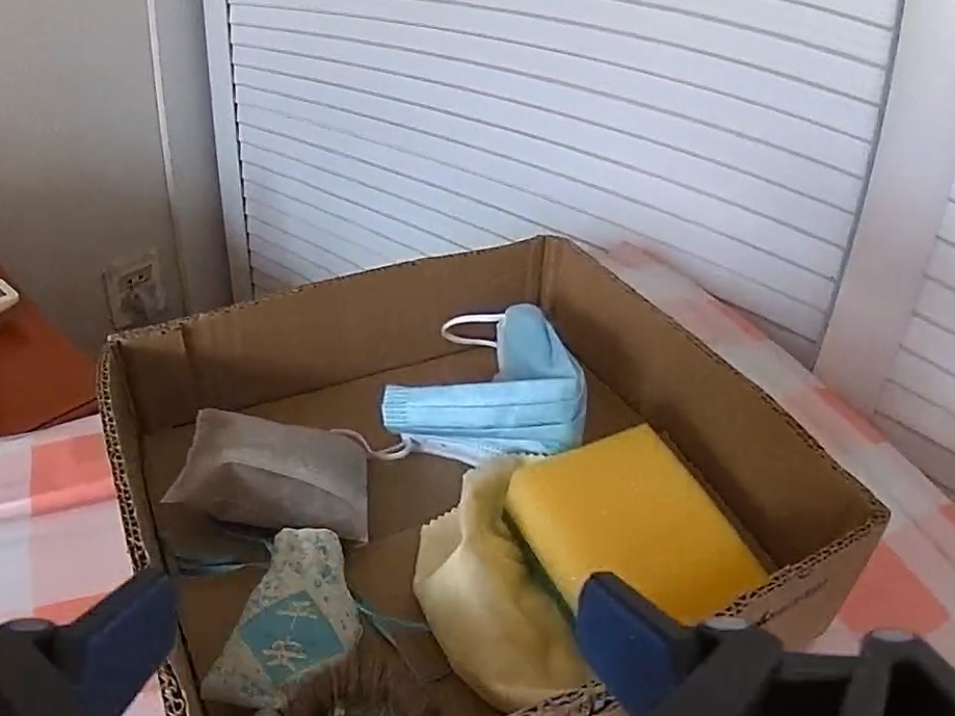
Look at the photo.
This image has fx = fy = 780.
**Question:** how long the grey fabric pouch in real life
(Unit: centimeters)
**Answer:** about 7.8 cm

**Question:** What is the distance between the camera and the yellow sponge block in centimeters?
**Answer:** about 28.7 cm

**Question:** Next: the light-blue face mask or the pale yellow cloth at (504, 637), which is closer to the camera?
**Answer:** the pale yellow cloth

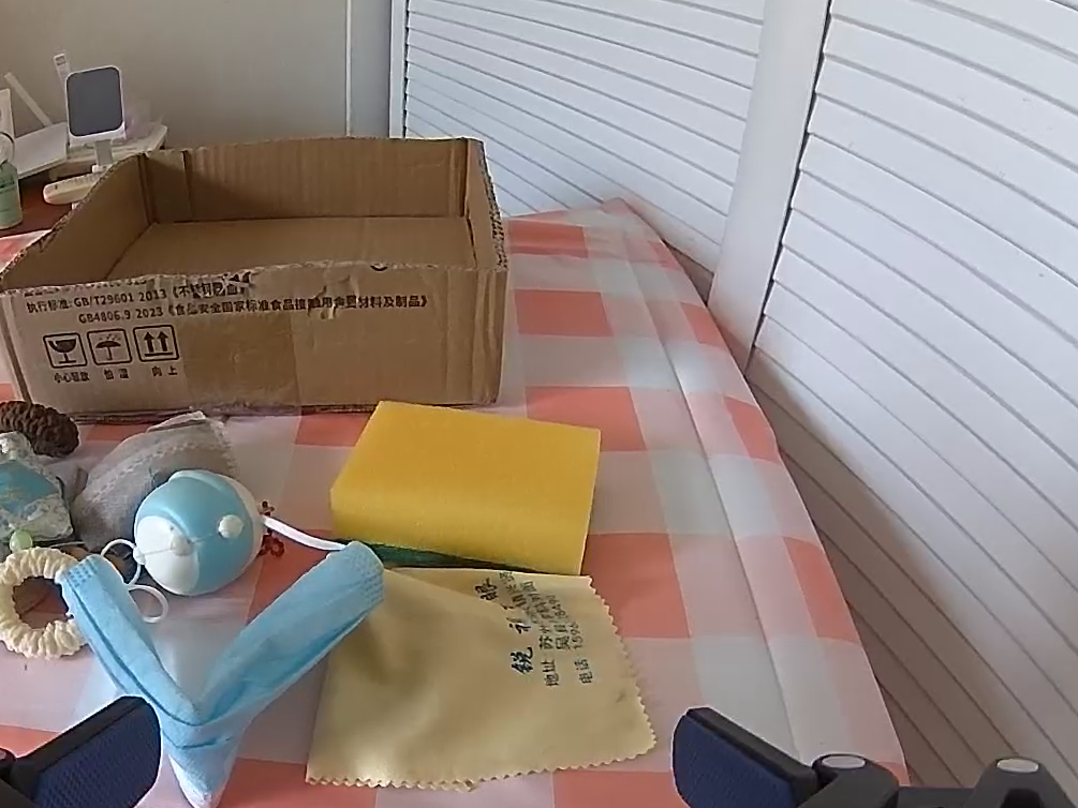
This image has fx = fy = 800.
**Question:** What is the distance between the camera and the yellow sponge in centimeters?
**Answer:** about 30.8 cm

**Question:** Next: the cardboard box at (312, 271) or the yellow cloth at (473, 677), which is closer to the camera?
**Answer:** the yellow cloth

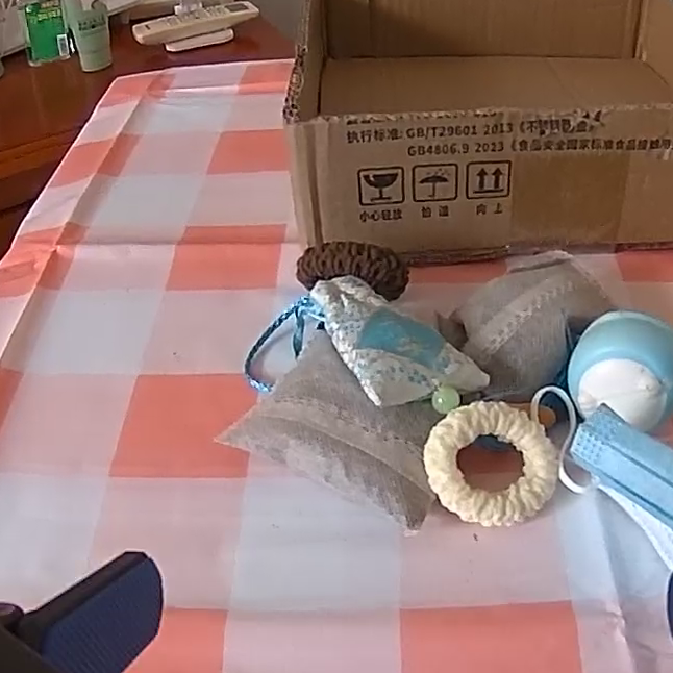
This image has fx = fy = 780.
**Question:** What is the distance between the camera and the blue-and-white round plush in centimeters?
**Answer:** about 26.8 cm

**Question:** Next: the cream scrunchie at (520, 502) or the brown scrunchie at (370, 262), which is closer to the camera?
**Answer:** the cream scrunchie

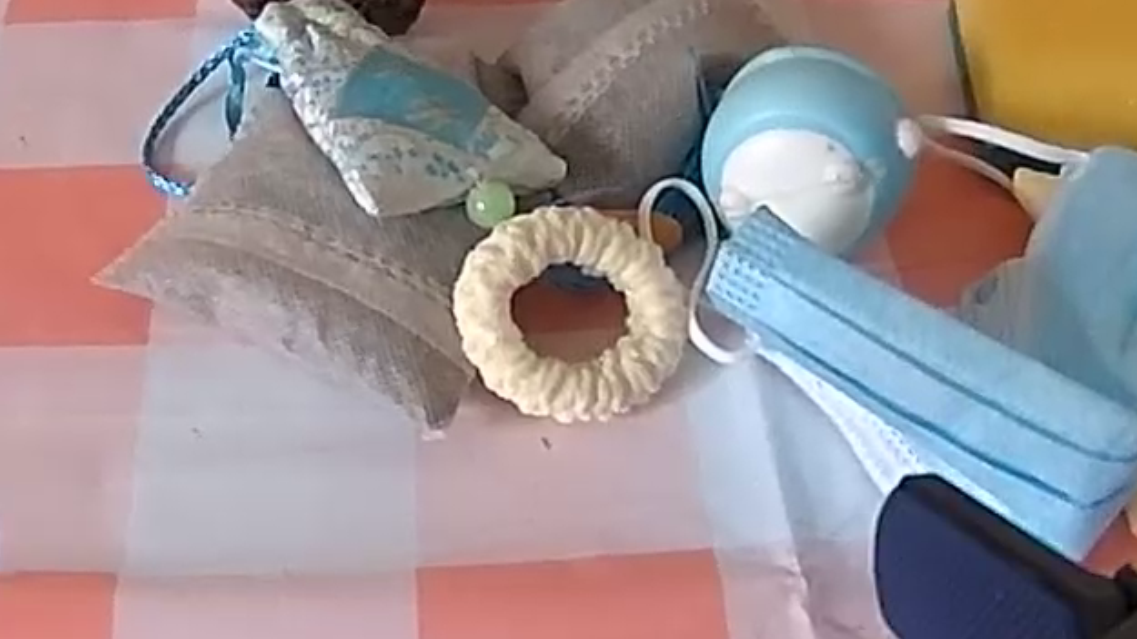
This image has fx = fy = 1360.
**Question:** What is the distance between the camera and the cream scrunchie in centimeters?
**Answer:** about 26.7 cm

